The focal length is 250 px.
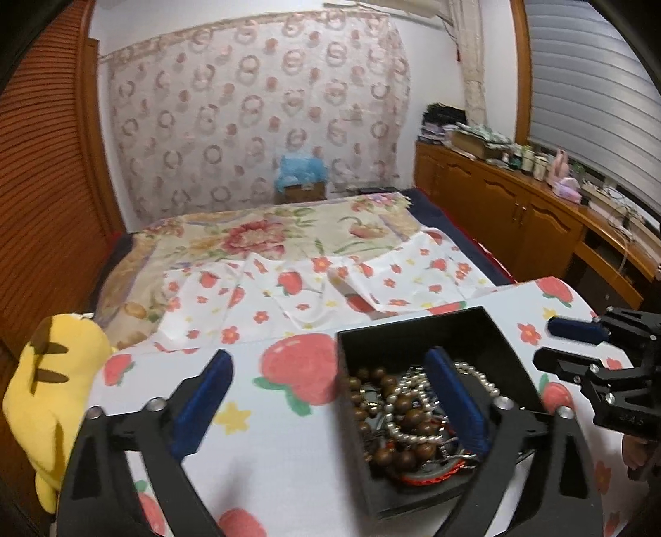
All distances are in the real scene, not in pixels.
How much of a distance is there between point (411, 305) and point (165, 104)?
1968 mm

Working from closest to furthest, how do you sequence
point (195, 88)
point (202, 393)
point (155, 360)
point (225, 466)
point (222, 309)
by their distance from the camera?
point (202, 393)
point (225, 466)
point (155, 360)
point (222, 309)
point (195, 88)

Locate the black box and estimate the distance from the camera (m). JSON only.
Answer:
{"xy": [413, 331], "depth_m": 0.183}

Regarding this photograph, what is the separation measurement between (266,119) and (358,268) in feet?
4.851

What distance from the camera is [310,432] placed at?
0.168 metres

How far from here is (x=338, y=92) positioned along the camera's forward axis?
1486 mm

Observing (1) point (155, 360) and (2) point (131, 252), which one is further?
(2) point (131, 252)

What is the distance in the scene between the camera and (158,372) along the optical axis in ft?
0.664

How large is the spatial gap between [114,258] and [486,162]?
2.008 meters

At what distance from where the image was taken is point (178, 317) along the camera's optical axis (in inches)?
22.12

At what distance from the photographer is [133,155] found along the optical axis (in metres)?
1.300

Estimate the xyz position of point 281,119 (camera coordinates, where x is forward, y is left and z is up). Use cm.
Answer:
(153.9, 34.9, 116.2)

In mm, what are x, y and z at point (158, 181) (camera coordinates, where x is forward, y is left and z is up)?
(1501, 1312, 763)

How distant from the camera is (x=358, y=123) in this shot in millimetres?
1650

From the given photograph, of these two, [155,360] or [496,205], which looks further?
[496,205]

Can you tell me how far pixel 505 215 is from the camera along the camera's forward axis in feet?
3.856

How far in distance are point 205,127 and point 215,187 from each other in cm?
47.4

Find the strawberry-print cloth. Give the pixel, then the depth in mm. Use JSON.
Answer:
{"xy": [289, 463], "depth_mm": 148}

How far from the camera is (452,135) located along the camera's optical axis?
1426mm
